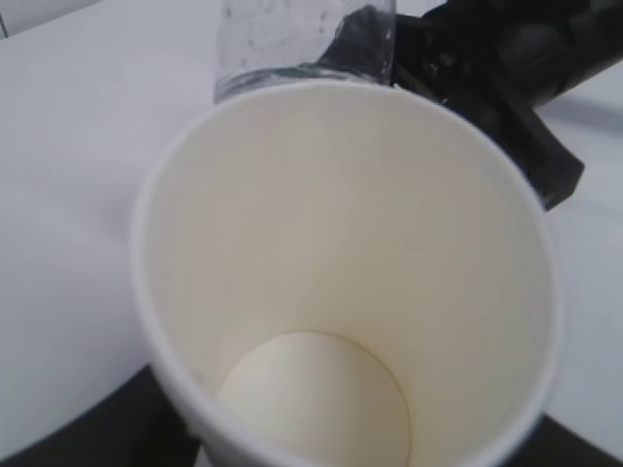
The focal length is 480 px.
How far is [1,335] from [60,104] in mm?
199

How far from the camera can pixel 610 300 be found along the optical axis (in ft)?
0.761

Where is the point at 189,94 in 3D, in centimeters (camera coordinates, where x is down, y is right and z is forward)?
(-9.4, -9.3, 36.6)

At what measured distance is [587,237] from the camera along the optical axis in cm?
26.5

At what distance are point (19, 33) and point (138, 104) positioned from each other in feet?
0.542

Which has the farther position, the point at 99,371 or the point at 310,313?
the point at 99,371

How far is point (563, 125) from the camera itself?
1.185ft

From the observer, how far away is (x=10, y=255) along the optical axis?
0.758ft

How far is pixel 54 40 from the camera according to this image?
1.377 feet

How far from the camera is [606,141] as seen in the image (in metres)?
0.347

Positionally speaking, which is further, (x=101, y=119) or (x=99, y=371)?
(x=101, y=119)

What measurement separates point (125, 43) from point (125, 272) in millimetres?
281

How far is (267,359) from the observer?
0.160m

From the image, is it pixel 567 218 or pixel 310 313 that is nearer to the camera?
pixel 310 313

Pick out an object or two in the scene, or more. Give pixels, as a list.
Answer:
- cup [341, 293]
- bottle [293, 40]

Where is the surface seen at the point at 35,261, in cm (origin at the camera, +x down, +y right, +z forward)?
(2.1, -13.1, 22.9)

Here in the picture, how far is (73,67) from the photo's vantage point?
0.386m

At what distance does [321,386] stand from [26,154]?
244mm
